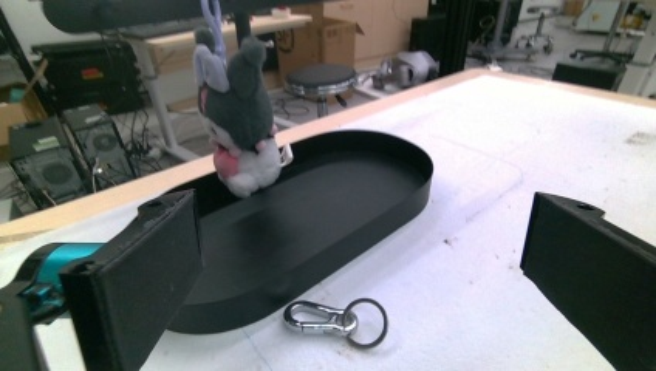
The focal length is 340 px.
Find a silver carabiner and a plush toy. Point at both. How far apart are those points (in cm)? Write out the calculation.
Silver carabiner: pixel (341, 323), depth ≈ 21.3 cm
Plush toy: pixel (232, 96), depth ≈ 24.5 cm
Difference in the image plane ≈ 17.2 cm
Depth difference = 24.5 - 21.3 = 3.2 cm
Straight-line distance = √(difference in the image plane² + depth difference²) = √(17.2² + 3.2²) = 17.5 cm
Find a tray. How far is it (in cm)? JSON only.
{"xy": [285, 235], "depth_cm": 29.4}
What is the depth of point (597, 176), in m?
0.358
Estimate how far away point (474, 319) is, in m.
0.220
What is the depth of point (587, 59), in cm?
315.6
